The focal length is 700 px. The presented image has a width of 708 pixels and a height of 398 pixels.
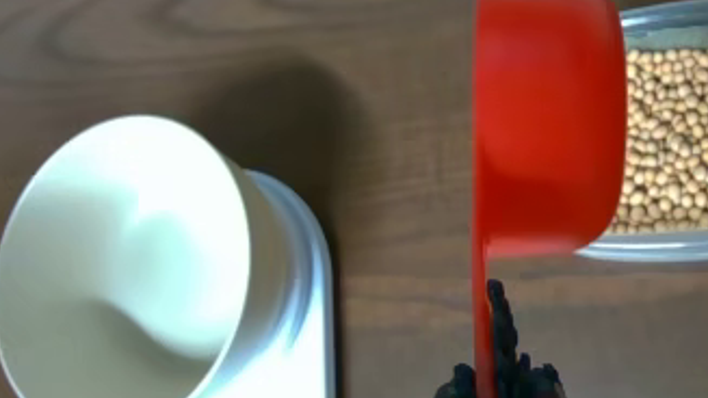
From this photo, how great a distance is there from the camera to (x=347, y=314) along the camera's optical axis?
0.440 metres

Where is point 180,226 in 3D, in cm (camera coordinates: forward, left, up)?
(46.1, 10.4, -1.6)

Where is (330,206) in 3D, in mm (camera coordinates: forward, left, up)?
(459, 13, -5)

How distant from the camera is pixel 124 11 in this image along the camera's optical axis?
577 mm

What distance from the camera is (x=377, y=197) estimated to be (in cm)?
44.5

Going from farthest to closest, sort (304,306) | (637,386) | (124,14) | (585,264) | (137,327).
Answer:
(124,14)
(137,327)
(304,306)
(585,264)
(637,386)

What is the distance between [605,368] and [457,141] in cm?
15.9

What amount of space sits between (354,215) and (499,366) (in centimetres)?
36.3

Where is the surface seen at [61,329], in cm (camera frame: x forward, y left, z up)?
(44.2, 16.5, -7.5)

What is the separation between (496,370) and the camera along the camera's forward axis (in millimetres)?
85

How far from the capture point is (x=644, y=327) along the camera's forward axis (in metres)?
0.358

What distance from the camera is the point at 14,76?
618 mm

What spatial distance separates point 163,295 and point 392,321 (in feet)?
0.474

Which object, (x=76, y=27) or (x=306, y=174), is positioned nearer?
(x=306, y=174)

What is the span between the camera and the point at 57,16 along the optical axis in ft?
1.999

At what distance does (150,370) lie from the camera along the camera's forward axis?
1.447ft

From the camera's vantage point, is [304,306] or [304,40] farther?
[304,40]

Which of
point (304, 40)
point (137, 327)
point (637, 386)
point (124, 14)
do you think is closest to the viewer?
point (637, 386)

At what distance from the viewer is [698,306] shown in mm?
346

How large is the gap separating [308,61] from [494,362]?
1.373 feet

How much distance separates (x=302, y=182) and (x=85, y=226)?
13.0cm

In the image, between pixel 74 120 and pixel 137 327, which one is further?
pixel 74 120

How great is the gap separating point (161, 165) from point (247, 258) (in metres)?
0.115
